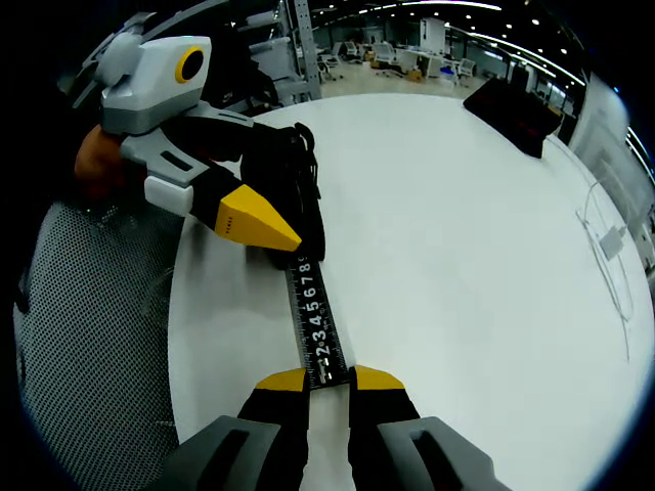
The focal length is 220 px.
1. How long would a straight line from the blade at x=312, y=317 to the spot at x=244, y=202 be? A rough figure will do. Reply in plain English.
The distance is about 78 millimetres.
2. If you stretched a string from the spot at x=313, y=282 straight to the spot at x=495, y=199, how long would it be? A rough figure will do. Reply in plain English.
Straight line: 206 millimetres.
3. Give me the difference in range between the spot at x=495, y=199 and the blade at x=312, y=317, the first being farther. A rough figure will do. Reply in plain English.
Estimated 48 millimetres.
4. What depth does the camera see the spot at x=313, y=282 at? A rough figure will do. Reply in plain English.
Depth: 145 millimetres.
